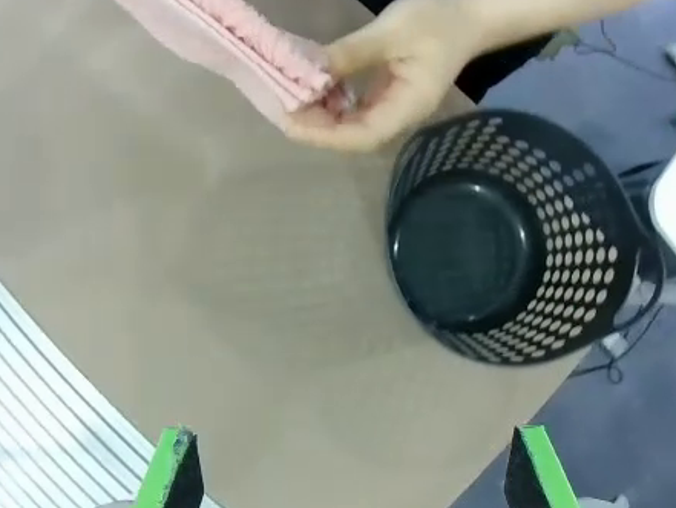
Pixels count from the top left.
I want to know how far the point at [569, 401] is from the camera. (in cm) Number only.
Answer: 158.3
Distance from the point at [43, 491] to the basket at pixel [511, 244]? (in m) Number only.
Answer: 0.814
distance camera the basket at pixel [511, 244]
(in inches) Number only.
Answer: 26.8
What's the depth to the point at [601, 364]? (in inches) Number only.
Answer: 62.8
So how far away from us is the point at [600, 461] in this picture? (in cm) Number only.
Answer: 158.1
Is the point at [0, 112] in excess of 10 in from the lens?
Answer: yes
